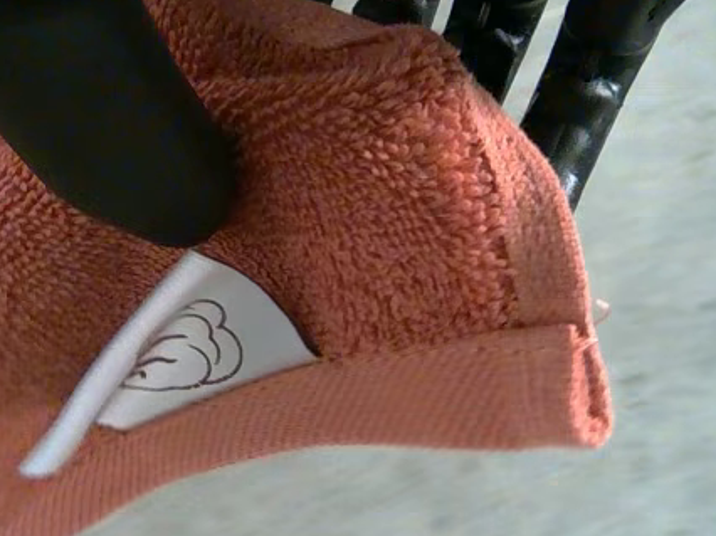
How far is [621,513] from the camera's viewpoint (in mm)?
625

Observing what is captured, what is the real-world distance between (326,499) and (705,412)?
0.384 meters

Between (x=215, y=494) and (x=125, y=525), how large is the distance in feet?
0.234

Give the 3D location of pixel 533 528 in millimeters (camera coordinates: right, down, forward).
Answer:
(155, 231, 597)

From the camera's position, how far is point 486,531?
584 mm

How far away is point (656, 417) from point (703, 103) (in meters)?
0.333

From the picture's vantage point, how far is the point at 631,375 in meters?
0.652

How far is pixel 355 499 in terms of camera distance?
21.74 inches

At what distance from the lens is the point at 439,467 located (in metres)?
0.581

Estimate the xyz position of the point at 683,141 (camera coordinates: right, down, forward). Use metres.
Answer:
(0.335, -0.130, 0.706)

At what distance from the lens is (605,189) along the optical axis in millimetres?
684

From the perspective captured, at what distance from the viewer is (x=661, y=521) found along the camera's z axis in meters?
0.634

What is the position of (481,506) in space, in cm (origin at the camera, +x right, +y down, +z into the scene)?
(10.7, 20.8, 58.7)

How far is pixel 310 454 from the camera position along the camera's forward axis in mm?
545

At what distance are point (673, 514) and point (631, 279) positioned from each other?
0.224 metres

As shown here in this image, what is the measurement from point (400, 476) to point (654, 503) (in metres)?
0.253

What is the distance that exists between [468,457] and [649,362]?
0.210 m

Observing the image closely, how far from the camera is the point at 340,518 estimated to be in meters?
0.545
